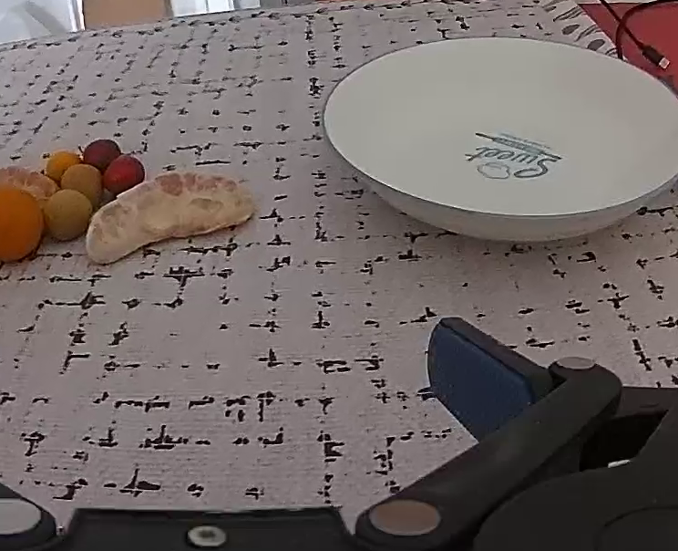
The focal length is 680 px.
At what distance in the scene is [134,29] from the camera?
60.9 centimetres

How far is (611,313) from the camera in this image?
10.94 inches

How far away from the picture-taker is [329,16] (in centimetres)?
58.4

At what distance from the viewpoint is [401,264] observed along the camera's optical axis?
0.315 metres

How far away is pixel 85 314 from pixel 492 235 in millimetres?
185

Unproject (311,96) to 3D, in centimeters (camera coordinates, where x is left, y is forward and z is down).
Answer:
(1.8, 44.9, -12.0)

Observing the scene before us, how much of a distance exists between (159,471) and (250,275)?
0.365ft

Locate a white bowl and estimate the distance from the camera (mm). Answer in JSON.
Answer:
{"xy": [508, 140], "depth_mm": 384}

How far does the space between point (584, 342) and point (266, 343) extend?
0.131 metres

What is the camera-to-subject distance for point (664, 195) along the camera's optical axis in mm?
337

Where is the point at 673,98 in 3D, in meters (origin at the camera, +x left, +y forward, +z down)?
(-0.193, 0.343, -0.089)

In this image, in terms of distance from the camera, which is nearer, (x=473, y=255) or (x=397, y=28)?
(x=473, y=255)

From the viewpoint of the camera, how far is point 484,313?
0.939 ft

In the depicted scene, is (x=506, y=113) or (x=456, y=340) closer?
(x=456, y=340)

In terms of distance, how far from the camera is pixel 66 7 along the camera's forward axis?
1.710 meters

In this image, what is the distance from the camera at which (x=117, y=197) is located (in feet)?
1.117

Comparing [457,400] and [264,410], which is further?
[264,410]

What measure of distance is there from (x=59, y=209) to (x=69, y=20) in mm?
1677
